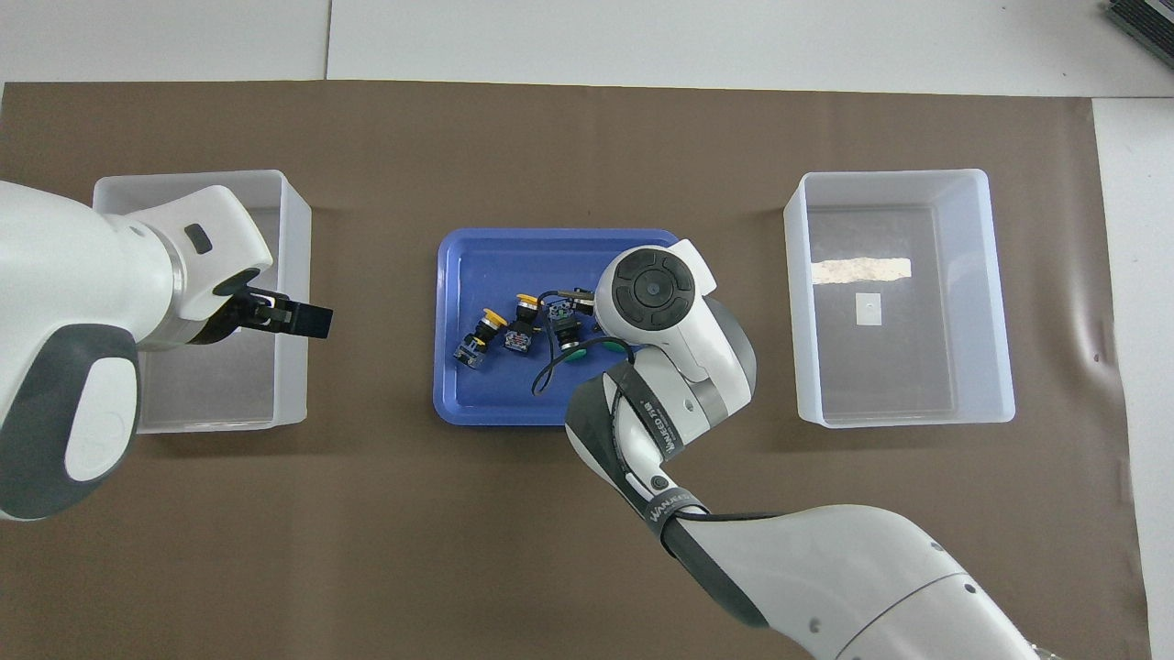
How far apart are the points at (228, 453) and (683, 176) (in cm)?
74.1
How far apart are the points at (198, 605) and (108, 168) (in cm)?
63.1
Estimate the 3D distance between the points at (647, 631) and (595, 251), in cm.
51.6
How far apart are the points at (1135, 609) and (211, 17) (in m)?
1.545
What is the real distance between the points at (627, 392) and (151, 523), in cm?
69.7
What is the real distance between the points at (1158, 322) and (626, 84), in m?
0.830
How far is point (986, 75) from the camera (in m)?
0.939
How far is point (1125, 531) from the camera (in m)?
0.853
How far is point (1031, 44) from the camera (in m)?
0.944
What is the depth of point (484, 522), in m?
0.847
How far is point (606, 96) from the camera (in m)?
0.929
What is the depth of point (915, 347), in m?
0.885
